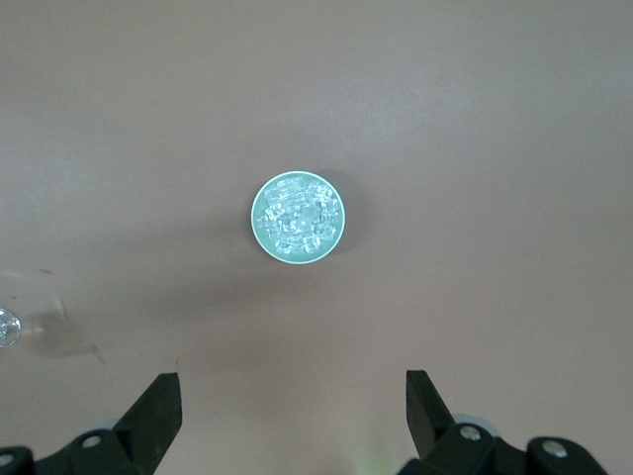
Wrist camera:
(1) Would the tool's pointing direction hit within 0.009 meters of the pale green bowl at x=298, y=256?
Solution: No.
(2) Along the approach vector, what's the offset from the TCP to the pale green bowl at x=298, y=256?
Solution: Still 41.1 centimeters.
